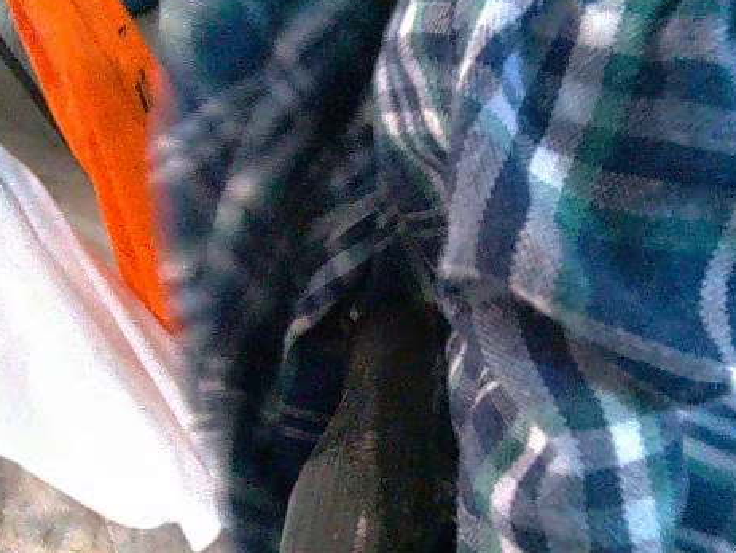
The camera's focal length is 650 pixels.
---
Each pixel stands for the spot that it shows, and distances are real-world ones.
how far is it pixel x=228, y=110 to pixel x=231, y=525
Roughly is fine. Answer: 2 inches
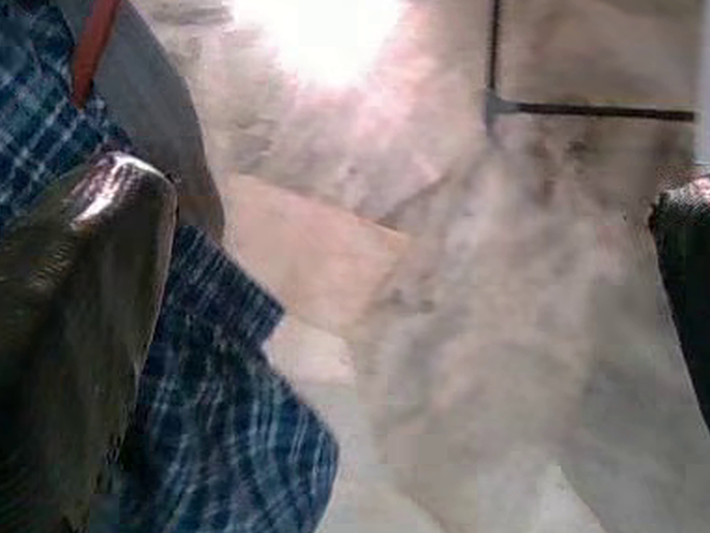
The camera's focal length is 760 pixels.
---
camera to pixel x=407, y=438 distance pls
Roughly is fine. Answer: 36 inches
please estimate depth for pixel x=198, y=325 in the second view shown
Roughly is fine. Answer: 14 inches
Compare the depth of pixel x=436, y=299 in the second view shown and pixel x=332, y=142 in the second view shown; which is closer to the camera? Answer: pixel x=436, y=299 in the second view shown
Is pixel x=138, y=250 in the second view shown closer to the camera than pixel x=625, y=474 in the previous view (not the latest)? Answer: no
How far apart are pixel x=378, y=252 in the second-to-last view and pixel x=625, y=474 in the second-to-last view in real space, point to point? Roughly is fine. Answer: 2 inches
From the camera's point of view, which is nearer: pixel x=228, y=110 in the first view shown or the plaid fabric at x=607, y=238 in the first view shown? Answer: the plaid fabric at x=607, y=238 in the first view shown
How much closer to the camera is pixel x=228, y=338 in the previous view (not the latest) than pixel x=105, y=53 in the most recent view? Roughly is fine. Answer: 7 inches
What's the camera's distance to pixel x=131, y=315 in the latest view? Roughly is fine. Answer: 3 inches
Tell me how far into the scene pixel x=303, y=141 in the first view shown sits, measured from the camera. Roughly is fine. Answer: 4 inches
